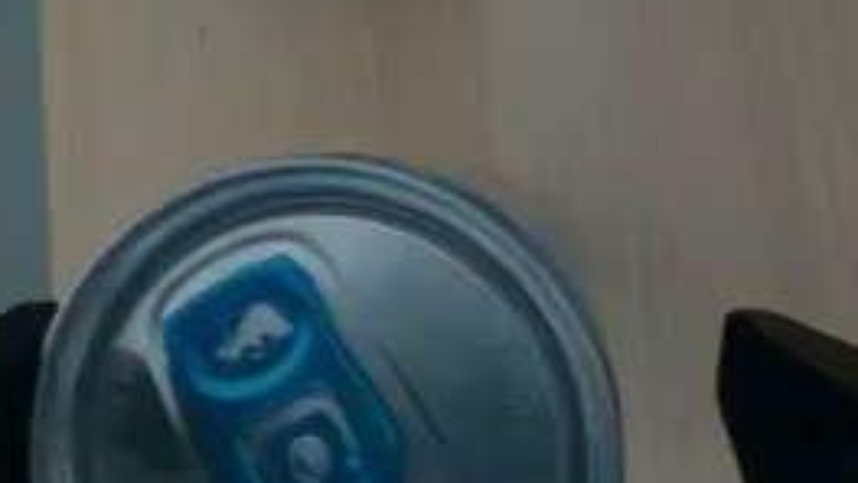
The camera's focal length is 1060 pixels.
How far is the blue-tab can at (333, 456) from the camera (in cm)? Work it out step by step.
Real size: about 5.1 cm
Endpoints: (37, 456), (621, 456)
Apparent size = 621 - 37 = 584 px
Distance from the camera = focal length * real size / apparent size = 1060 * 5.1 / 584 = 9.3 cm
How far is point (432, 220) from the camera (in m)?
0.09
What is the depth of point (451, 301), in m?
0.09
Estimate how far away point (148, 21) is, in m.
0.24
